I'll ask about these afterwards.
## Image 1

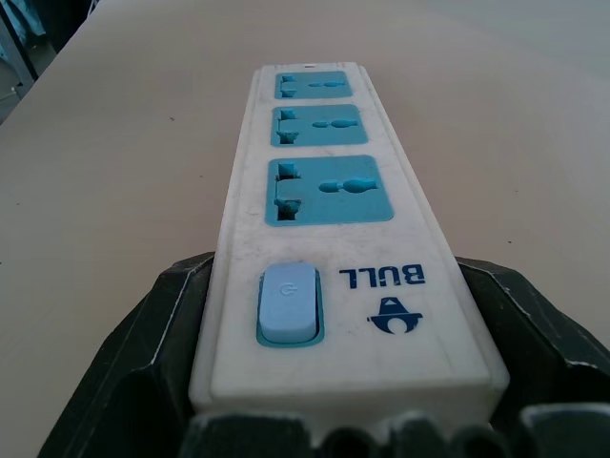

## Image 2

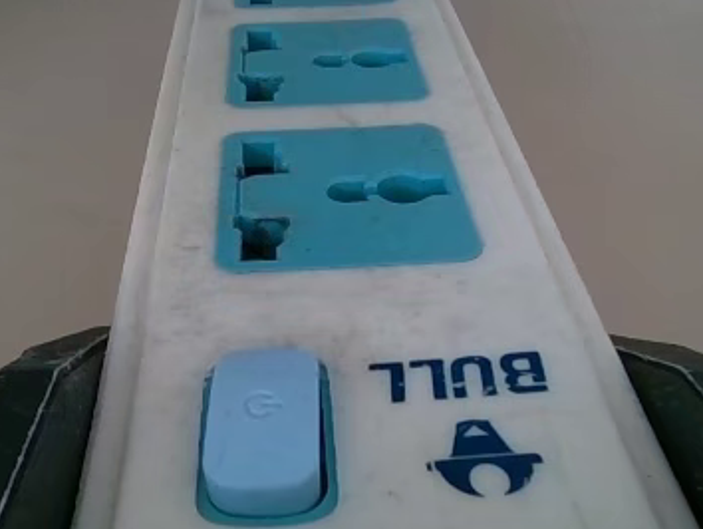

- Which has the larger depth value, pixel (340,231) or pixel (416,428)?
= pixel (340,231)
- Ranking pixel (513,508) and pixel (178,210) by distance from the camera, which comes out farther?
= pixel (178,210)
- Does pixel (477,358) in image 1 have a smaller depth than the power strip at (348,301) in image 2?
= yes
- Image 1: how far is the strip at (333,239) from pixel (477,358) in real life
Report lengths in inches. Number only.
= 1.5
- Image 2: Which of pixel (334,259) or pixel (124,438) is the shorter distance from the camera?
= pixel (124,438)
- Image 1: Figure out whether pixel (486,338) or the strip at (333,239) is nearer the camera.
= pixel (486,338)
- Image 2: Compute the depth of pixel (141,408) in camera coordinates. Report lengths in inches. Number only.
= 3.0
